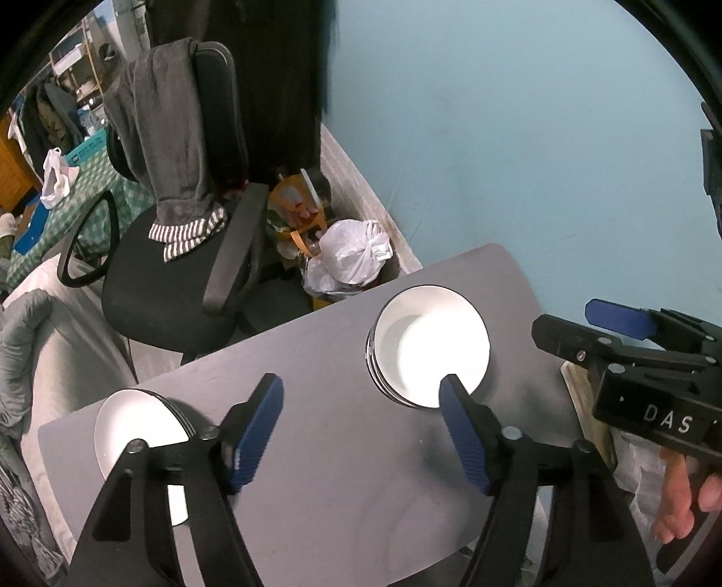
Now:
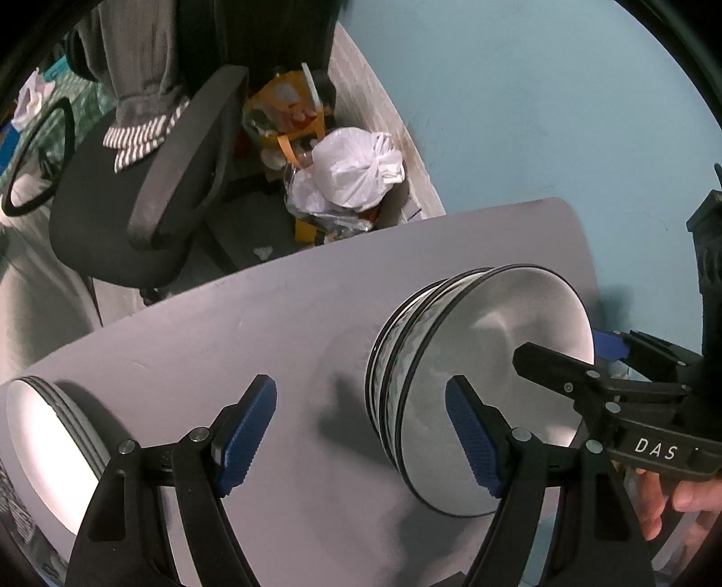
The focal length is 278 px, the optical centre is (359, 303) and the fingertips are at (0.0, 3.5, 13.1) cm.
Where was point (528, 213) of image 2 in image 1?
[474, 258]
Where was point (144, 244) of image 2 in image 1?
[216, 312]
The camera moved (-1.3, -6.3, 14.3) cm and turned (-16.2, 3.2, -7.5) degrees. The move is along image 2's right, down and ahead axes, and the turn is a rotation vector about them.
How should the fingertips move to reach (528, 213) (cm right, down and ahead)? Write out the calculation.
Same point in image 1: (474, 258)
Lens distortion: too large to triangulate
Estimated depth ≈ 21.5 cm
Right of the camera ≈ 15.7 cm
Down from the camera ≈ -8.4 cm
Offset = (right, down, depth) − fingertips = (15.7, -8.4, 21.5) − (0.0, 3.5, 13.1) = (15.7, -11.9, 8.4) cm
Between the fingers? no
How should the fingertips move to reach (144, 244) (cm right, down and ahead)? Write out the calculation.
Same point in image 1: (216, 312)
Lens distortion: too large to triangulate
Estimated depth ≈ 21.8 cm
Right of the camera ≈ -22.3 cm
Down from the camera ≈ -6.1 cm
Offset = (right, down, depth) − fingertips = (-22.3, -6.1, 21.8) − (0.0, 3.5, 13.1) = (-22.3, -9.6, 8.7) cm
Between the fingers? no
